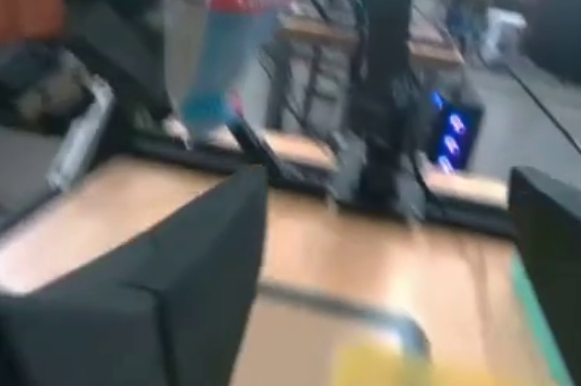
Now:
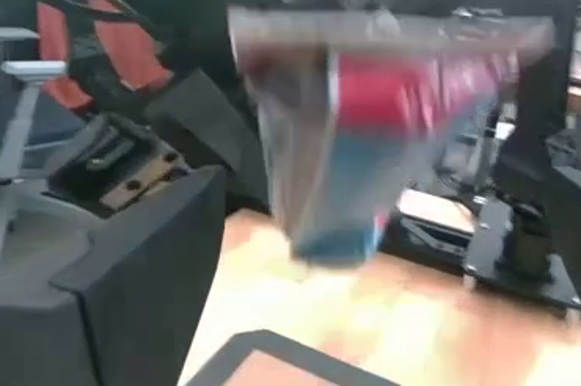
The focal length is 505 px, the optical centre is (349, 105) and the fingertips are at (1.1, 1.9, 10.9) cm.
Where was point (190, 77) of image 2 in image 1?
[98, 7]
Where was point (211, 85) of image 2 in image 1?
[114, 15]
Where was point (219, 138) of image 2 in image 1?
[122, 56]
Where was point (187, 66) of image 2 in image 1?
[93, 0]
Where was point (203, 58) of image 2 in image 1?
out of view
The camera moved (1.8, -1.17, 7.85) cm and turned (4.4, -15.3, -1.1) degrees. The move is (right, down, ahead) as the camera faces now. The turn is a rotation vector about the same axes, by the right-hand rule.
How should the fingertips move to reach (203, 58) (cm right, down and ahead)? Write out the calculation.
Match in image 1: out of view, so can't triangulate
Depth ≈ 20.4 cm
Right of the camera = (x - centre x) × depth / focal length = (203 - 349) × 20.4 / 505 = -5.9 cm
Down from the camera = (y - centre y) × depth / focal length = (58 - 105) × 20.4 / 505 = -1.9 cm
From the fingertips = (right, down, depth) - fingertips = (-5.9, -1.9, 20.4) - (1.1, 1.9, 10.9) = (-7.0, -3.8, 9.5) cm
If I closed now, would that point be between the fingertips? no
